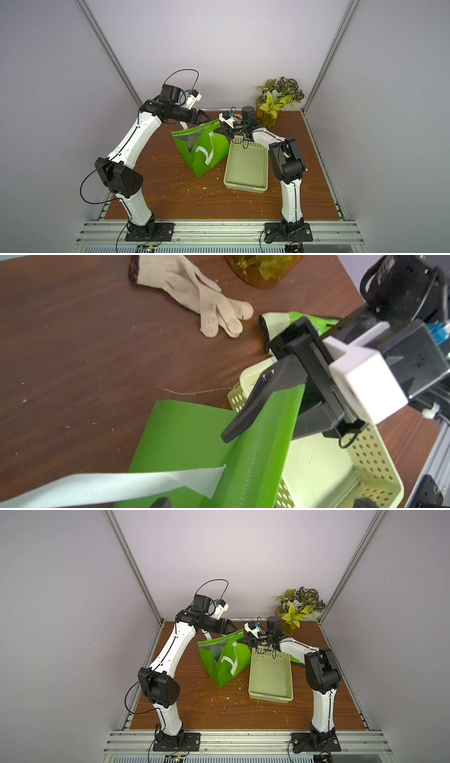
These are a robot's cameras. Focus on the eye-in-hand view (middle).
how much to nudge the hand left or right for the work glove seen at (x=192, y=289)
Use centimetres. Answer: left by 11.5
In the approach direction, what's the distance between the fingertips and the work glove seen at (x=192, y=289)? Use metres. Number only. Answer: 0.359
